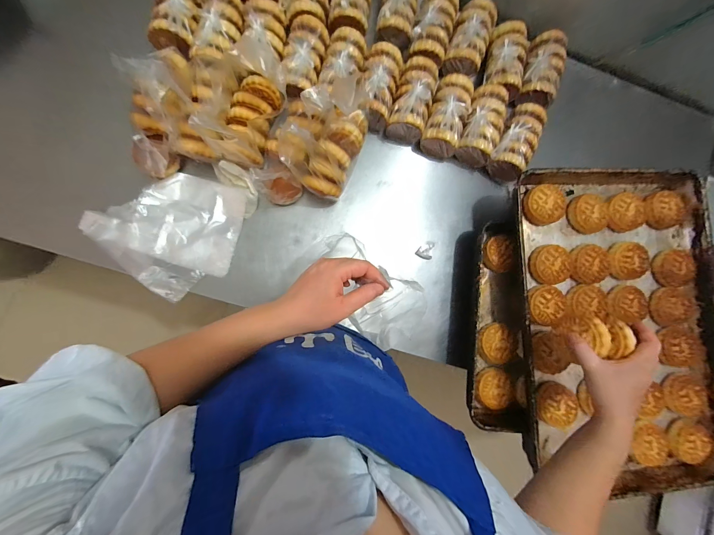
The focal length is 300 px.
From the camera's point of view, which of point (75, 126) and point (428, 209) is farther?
point (75, 126)

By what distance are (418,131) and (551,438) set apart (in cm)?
64.7

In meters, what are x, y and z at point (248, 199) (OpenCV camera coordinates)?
(-0.218, -0.136, 0.604)

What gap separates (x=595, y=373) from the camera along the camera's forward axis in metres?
0.420

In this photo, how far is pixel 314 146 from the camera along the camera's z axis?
1.610 feet

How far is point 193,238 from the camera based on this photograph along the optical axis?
58.8 centimetres

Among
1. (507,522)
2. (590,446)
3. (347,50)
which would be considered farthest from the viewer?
(347,50)

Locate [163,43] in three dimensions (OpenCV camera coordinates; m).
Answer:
(-0.364, -0.422, 0.570)

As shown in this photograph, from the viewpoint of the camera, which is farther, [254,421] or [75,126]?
[75,126]

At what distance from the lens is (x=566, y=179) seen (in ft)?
1.938

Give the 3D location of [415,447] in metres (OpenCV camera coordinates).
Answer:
(0.043, 0.135, 0.228)

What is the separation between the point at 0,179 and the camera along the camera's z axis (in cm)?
65.4

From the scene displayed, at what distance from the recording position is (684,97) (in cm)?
68.7

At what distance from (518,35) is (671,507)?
2.193 metres

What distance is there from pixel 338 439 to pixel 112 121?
1002 millimetres

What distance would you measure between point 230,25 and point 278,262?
0.456 meters

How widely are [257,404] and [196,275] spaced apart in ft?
1.477

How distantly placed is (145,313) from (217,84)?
118.2 cm

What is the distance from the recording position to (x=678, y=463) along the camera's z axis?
0.593 meters

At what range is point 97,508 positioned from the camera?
0.149 metres

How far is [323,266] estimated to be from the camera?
0.340 meters

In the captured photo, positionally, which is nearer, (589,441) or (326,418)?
(326,418)

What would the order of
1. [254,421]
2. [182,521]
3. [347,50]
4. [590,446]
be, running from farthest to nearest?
1. [347,50]
2. [590,446]
3. [254,421]
4. [182,521]
